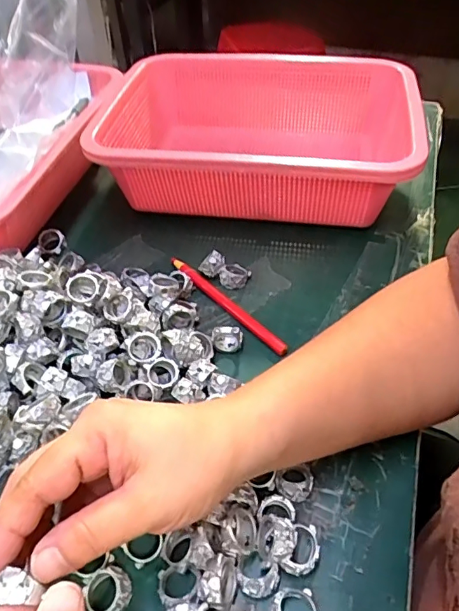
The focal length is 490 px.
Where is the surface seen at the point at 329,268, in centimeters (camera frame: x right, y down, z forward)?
(9.0, -3.3, 43.6)

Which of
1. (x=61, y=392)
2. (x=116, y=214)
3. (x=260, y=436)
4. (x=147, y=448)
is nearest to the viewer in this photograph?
(x=147, y=448)

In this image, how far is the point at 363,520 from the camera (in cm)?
28.7

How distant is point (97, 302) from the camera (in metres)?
0.36

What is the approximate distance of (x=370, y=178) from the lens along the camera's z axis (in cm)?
38.9

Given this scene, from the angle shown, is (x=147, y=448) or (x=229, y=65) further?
(x=229, y=65)

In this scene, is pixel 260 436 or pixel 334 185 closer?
pixel 260 436

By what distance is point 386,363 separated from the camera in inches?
10.97

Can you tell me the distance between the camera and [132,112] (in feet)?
1.67

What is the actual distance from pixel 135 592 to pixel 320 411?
143 millimetres

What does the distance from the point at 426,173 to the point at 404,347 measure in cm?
31.2

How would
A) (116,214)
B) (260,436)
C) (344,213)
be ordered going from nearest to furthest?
(260,436)
(344,213)
(116,214)

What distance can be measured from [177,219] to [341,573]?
0.34 metres

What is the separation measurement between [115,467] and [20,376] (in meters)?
0.14

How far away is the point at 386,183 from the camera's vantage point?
395 millimetres

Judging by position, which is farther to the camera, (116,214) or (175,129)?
(175,129)

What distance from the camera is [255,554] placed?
0.27 metres

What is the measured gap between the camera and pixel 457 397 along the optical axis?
297mm

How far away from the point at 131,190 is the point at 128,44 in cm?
131.1

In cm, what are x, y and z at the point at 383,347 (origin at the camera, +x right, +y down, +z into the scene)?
(9.0, 2.4, 28.3)

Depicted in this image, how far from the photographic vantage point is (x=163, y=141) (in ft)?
1.88

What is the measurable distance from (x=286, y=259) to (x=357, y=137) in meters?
0.20

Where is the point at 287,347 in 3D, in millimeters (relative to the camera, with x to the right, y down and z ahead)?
(44, 31, 367)
